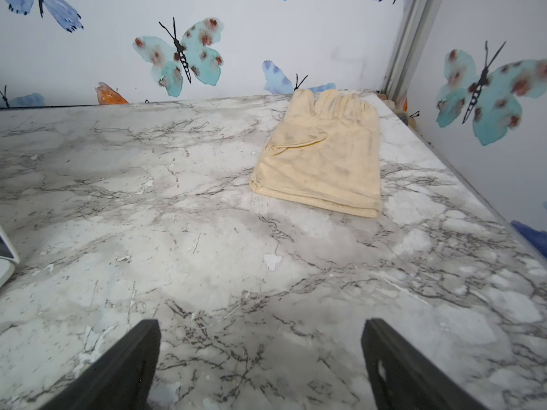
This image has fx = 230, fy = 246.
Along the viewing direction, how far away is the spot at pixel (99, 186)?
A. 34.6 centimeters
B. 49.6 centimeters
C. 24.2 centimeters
C. 24.2 centimeters
